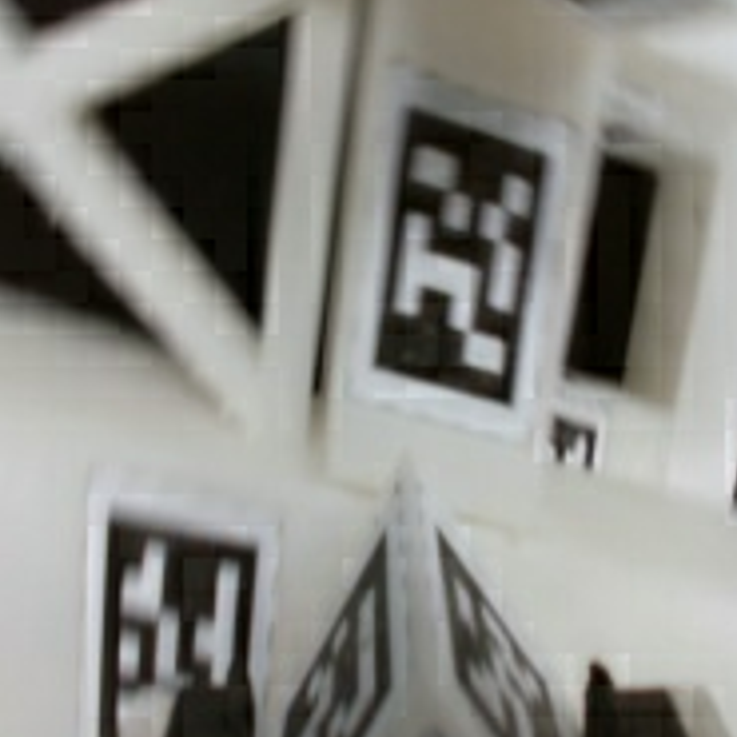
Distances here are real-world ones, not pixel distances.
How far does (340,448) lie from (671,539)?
0.057 m

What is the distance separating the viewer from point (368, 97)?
82 mm

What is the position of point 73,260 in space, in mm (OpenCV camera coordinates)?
(-79, -16, 172)

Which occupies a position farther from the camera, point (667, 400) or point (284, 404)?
point (667, 400)

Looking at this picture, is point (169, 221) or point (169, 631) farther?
point (169, 221)

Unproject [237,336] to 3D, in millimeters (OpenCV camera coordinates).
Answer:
(-20, -3, 97)

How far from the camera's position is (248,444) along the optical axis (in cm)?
9.2

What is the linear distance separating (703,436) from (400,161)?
0.123m

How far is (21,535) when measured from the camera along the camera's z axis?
0.284 feet

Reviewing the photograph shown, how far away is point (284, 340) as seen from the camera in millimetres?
94

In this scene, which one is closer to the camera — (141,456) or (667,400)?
(141,456)

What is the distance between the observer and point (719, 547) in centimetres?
10.5

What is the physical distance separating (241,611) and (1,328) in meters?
0.048

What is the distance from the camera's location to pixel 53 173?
9.0 centimetres

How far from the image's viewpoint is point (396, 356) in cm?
8.7

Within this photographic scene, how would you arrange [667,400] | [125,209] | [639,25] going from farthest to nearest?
[667,400], [125,209], [639,25]

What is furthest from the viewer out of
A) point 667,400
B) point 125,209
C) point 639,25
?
point 667,400

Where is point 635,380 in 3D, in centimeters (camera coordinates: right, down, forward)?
(7.9, 0.2, 18.5)

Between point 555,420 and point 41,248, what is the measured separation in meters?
0.139

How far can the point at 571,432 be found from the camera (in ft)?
0.541

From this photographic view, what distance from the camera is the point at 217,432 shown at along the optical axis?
0.304 ft
